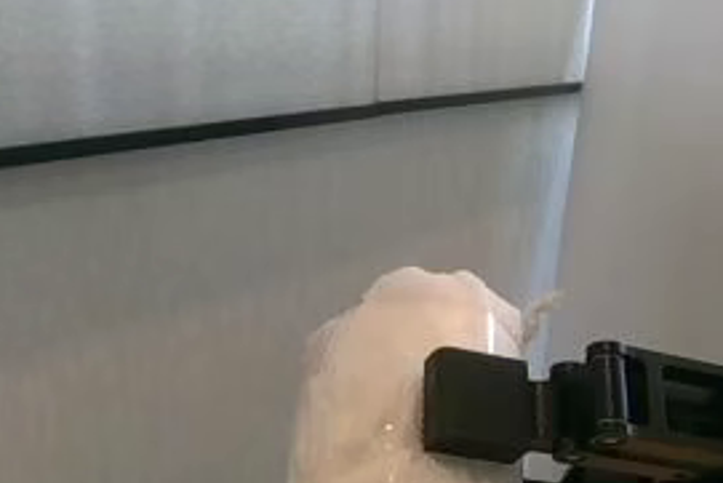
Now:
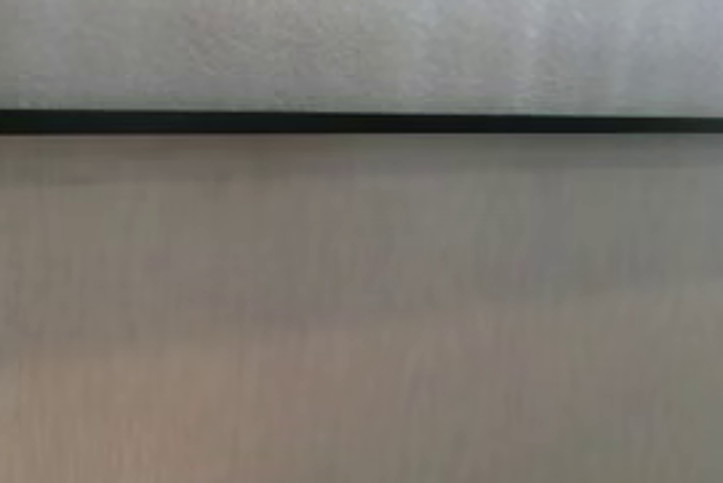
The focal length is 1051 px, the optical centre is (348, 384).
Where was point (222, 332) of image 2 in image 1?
out of view
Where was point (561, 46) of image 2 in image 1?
[120, 62]
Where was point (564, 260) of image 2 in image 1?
[174, 274]
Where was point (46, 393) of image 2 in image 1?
out of view
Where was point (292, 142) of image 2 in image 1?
out of view
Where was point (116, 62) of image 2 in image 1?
out of view
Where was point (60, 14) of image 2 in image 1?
out of view
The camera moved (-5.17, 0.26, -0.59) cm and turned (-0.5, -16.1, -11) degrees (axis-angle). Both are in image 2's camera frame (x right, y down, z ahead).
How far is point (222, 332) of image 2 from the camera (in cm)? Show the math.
Same point in image 1: out of view, so can't triangulate
Depth ≈ 59.9 cm
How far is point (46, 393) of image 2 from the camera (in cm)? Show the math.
Same point in image 1: out of view, so can't triangulate
Depth ≈ 54.6 cm
